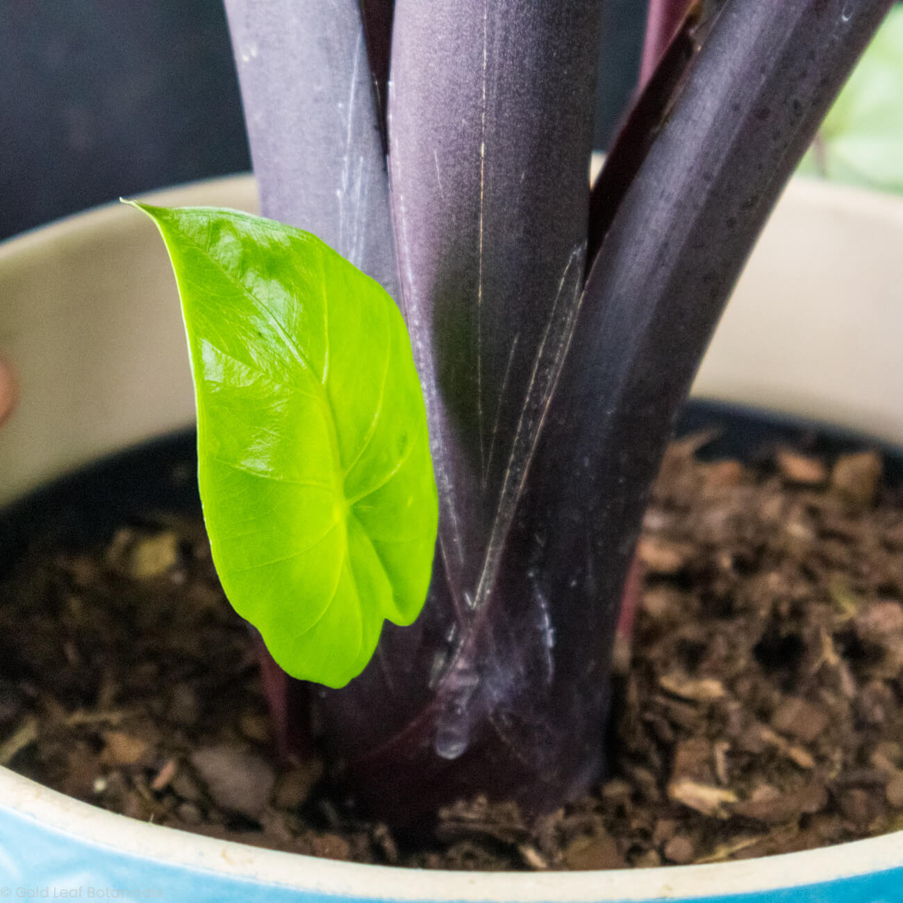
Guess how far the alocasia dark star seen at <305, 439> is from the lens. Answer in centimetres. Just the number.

25.1

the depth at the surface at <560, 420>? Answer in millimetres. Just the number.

299

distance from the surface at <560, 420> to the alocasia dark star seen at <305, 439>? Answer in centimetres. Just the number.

6.7

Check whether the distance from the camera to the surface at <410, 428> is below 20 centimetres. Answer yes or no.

no

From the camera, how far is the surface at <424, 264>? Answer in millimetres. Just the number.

286

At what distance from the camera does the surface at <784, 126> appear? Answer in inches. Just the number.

10.7

